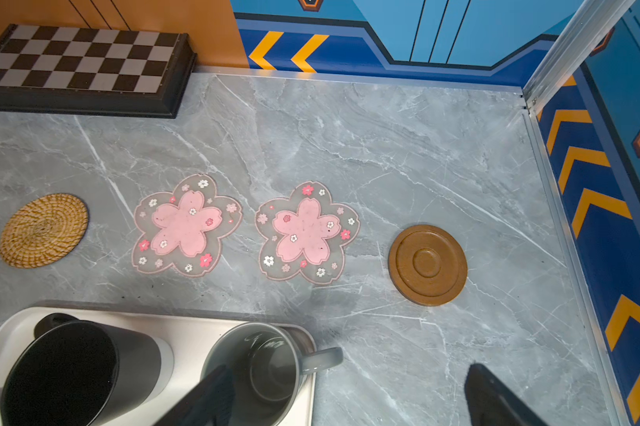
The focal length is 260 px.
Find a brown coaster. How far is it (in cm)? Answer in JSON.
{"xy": [426, 256], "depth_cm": 37.6}
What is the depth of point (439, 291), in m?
0.355
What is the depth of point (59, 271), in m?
0.354
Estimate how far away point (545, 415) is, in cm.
31.4
